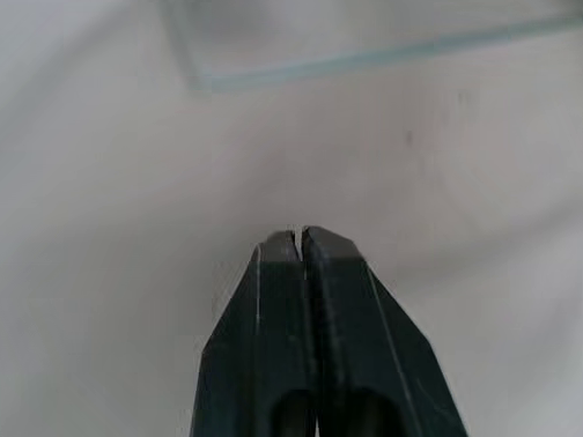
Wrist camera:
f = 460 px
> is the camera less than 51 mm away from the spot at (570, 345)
no
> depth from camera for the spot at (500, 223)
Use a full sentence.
In this image, the depth of the spot at (500, 223) is roughly 128 mm.
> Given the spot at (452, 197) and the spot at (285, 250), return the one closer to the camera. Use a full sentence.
Of the spot at (452, 197) and the spot at (285, 250), nearest the camera position is the spot at (285, 250).
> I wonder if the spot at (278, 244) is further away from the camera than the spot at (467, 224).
no
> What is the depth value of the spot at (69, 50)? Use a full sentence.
The range from the camera to the spot at (69, 50) is 120 mm.
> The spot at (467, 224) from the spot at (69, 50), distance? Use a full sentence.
As the crow flies, the spot at (467, 224) to the spot at (69, 50) is 118 mm.
